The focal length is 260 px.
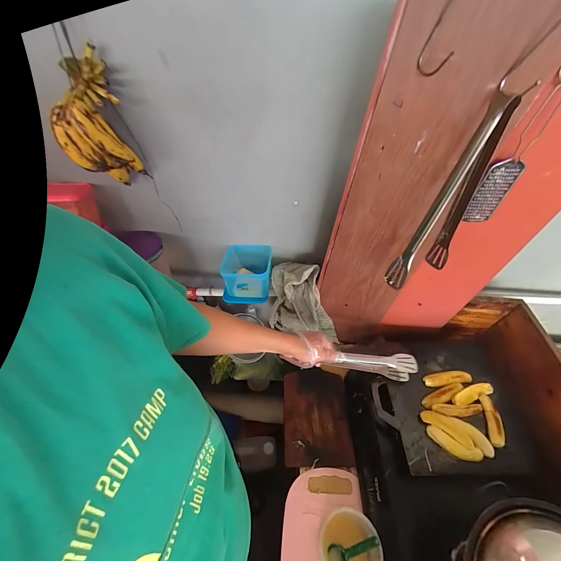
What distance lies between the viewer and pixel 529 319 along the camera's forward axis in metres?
0.653

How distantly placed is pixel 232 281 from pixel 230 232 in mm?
162

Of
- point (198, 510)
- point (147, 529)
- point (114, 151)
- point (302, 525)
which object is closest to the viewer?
point (147, 529)

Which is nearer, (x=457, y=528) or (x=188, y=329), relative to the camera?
(x=188, y=329)

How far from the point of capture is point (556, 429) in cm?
58.1

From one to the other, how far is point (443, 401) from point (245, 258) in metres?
0.611

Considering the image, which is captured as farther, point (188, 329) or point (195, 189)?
point (195, 189)

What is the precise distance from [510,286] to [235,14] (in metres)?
0.936

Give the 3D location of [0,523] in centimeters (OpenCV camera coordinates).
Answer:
(-14.3, 12.4, 13.4)

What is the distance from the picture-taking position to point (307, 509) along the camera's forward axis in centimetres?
59.3

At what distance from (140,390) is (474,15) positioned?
50.5 cm

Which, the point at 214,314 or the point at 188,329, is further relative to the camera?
the point at 214,314

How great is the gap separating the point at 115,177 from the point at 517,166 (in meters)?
0.736

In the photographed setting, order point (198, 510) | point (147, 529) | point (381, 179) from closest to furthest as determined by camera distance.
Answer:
1. point (147, 529)
2. point (198, 510)
3. point (381, 179)

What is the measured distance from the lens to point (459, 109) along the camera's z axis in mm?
349

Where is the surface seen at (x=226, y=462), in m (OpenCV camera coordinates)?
(-0.071, 0.237, 0.341)

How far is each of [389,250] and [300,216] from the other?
0.249 metres

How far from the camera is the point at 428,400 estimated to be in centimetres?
60.6

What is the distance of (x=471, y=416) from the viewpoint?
0.602 m

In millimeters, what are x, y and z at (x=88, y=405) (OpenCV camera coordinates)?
(-136, 89, 185)

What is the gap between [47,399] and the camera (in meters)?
0.166

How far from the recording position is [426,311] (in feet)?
2.348

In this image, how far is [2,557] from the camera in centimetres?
13.0
